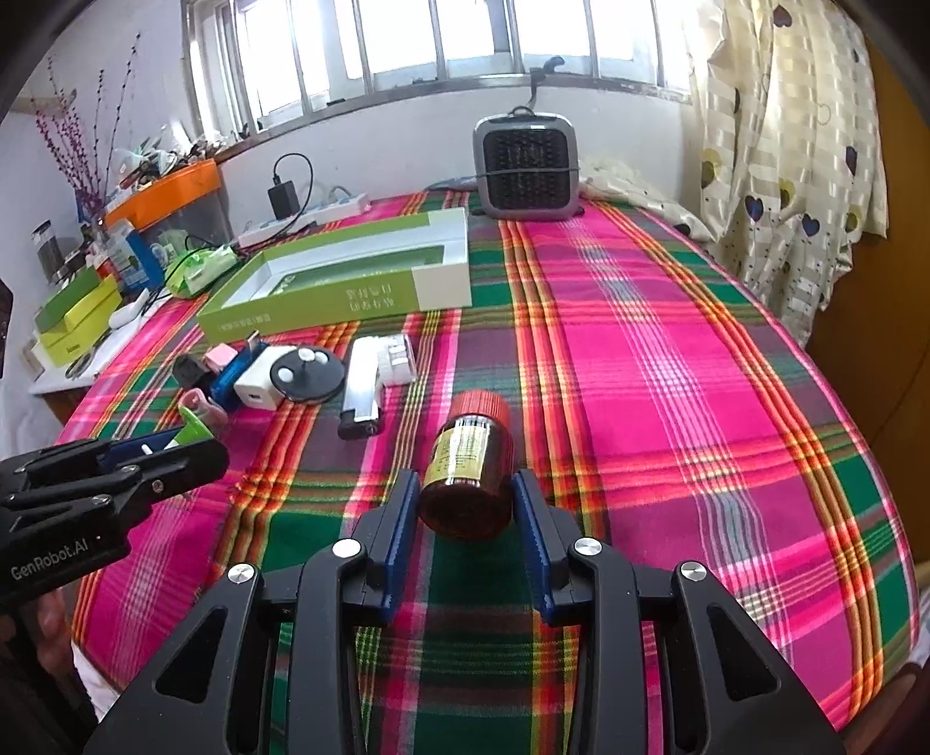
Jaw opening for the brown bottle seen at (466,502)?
I'd estimate 2.8 cm.
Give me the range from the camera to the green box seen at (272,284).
Estimated at 34.8 cm.
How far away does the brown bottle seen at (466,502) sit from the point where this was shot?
10.9 cm or so.
